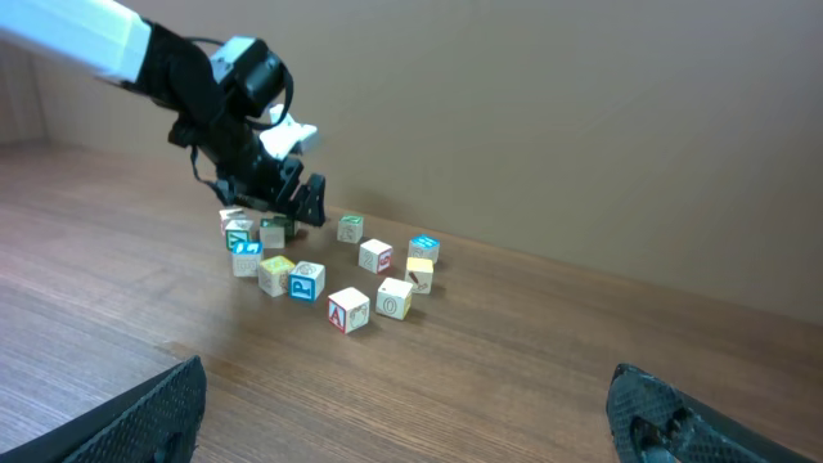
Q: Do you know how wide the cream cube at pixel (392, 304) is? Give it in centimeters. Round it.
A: 4 centimeters.
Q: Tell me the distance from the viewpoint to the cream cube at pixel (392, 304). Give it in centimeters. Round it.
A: 43 centimeters.
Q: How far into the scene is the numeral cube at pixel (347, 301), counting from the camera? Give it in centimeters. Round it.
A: 40 centimeters.
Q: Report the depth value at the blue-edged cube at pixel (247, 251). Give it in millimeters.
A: 467 millimeters.
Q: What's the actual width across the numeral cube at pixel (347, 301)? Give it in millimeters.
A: 39 millimeters.
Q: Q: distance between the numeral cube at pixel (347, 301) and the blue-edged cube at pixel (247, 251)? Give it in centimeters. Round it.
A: 15 centimeters.
